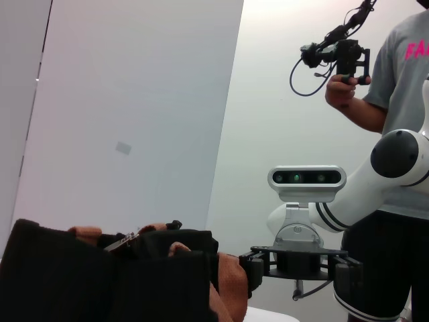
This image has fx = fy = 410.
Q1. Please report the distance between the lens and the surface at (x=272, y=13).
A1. 2.43 metres

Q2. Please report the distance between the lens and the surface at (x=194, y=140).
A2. 0.86 metres

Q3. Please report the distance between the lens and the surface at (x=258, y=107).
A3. 2.41 metres

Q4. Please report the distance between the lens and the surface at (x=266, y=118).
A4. 2.41 metres

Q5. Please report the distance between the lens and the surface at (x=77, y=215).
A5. 0.84 metres

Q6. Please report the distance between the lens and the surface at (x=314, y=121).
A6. 2.40 metres

